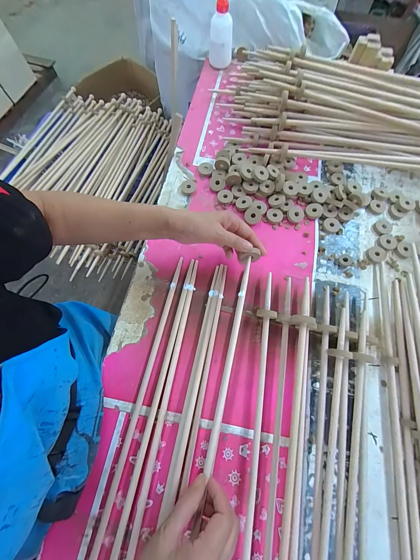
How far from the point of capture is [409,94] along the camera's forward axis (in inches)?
18.78

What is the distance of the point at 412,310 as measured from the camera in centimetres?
41.4

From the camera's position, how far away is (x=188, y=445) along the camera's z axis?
12.81 inches

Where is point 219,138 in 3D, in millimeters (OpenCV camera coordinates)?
(23, -350, 536)

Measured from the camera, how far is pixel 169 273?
1.400 ft

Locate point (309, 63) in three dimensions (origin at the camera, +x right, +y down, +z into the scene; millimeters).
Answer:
(218, -476, 477)

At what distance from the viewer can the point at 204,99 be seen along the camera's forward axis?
1.896 feet

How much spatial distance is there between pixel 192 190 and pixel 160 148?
51.4 cm

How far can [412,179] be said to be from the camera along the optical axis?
508 millimetres

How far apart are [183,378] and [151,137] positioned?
908 millimetres

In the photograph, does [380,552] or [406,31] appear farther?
[406,31]

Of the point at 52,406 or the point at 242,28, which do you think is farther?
the point at 242,28

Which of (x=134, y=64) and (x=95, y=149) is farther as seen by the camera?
(x=134, y=64)

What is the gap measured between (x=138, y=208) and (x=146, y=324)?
0.659ft

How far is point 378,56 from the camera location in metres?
0.54

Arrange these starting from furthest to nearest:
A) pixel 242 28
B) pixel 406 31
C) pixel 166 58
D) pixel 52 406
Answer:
pixel 406 31 > pixel 166 58 > pixel 242 28 > pixel 52 406

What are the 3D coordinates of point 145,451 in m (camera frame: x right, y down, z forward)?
(-0.100, 0.265, 0.335)

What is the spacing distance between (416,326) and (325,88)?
0.52 m

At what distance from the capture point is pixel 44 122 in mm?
890

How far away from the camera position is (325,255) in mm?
448

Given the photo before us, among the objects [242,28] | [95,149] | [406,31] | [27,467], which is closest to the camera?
[27,467]

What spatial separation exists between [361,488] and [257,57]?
2.910ft

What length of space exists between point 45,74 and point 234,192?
1.91 meters
